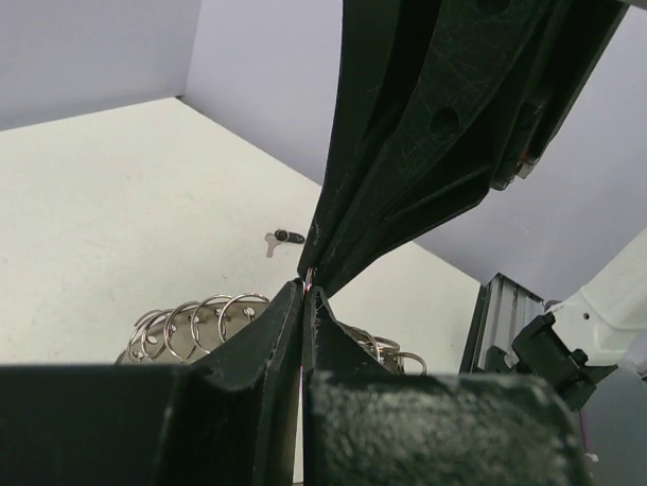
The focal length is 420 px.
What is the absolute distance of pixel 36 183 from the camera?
0.521 metres

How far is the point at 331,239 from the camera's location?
15.1cm

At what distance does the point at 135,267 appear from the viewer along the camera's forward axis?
1.569ft

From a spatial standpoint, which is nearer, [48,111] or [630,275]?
[630,275]

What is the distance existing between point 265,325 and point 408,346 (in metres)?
0.478

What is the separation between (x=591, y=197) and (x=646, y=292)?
0.334 m

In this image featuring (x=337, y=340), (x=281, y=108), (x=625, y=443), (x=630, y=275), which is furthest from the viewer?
(x=281, y=108)

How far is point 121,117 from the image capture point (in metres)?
0.712

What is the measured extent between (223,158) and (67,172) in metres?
0.252

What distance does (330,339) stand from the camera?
0.307ft

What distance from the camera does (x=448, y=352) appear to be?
56.6 centimetres

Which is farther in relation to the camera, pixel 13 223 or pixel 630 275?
pixel 13 223

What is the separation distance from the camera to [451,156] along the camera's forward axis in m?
0.148

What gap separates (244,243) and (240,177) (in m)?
0.168

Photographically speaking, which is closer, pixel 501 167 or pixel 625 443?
pixel 501 167

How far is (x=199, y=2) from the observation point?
0.786 m

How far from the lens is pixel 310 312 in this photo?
114 millimetres

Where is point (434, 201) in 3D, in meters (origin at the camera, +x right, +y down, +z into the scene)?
(0.044, -0.017, 0.166)

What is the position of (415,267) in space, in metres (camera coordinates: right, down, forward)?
(0.152, 0.041, 0.692)

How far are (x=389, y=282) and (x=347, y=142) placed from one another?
51.7 centimetres

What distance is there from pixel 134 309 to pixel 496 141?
409mm

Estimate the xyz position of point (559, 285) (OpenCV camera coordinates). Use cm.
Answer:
(41.1, 7.5, 72.6)

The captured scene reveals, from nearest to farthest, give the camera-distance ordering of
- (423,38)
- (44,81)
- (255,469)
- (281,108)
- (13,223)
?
(255,469) → (423,38) → (13,223) → (44,81) → (281,108)
